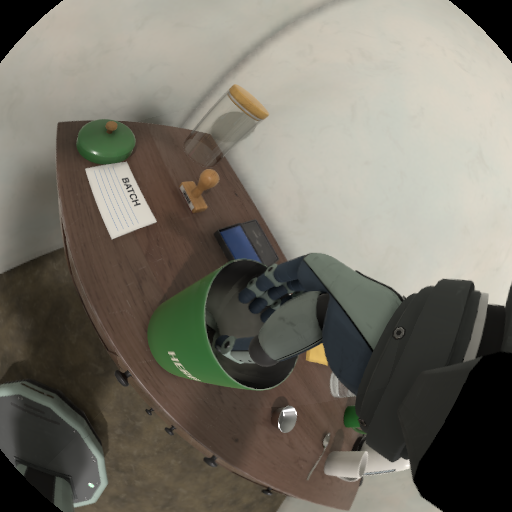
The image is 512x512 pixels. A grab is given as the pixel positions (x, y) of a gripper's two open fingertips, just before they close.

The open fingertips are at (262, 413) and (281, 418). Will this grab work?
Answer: Yes

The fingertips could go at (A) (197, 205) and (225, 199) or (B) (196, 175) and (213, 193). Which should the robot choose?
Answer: B

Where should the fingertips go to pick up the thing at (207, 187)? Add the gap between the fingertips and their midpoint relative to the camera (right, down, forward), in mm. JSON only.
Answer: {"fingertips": [[195, 174], [212, 196]], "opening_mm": 49, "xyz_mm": [-86, -117, 296]}

